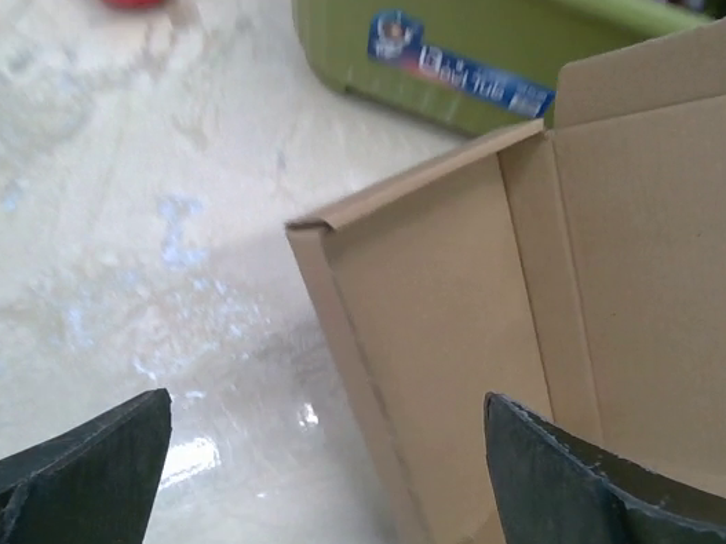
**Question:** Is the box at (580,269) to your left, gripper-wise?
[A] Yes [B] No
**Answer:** B

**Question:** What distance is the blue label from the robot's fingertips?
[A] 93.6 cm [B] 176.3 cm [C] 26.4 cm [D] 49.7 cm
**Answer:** C

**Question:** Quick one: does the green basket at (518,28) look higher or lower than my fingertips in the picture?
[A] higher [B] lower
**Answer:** A

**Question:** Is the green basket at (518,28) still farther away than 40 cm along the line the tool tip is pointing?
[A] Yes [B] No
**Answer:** B

